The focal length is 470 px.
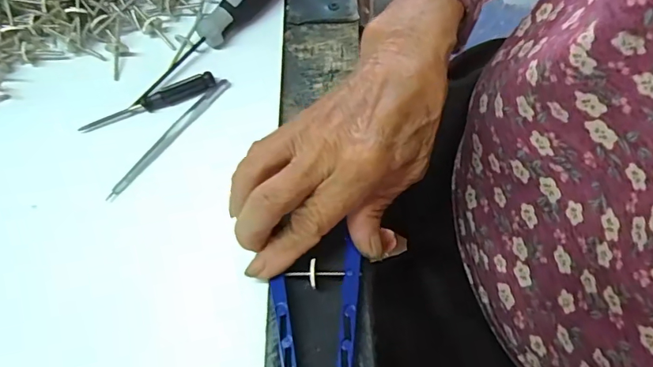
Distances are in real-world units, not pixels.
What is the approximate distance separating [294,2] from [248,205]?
7.84 inches

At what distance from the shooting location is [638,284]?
196 millimetres

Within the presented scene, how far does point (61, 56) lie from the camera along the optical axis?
34.9 cm

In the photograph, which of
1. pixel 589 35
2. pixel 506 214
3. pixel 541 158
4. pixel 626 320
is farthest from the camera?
pixel 506 214

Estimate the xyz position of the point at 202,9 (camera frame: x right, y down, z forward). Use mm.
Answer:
(-94, -133, 363)

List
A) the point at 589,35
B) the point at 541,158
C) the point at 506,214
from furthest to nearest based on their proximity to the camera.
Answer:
the point at 506,214 → the point at 541,158 → the point at 589,35

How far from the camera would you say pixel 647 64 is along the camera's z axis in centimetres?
17.5

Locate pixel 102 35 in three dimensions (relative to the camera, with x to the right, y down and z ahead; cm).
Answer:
(-16.6, -11.0, 35.1)

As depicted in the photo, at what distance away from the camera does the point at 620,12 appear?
0.166 meters

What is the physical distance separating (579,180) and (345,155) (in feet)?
0.376

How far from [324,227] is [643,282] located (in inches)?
5.35

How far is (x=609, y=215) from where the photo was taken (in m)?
0.214

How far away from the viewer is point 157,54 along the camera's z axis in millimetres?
348

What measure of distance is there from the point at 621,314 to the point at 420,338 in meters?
0.158

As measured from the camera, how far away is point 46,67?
346 mm

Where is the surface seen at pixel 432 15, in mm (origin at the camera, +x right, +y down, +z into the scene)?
(55, -87, 245)

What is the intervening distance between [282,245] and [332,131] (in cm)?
6.1

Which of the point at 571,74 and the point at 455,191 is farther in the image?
the point at 455,191

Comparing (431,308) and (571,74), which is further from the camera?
(431,308)

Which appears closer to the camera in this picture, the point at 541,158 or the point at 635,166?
the point at 635,166

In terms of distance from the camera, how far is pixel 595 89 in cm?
19.5

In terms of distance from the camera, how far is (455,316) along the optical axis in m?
0.350

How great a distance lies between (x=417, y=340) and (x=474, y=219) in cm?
10.6
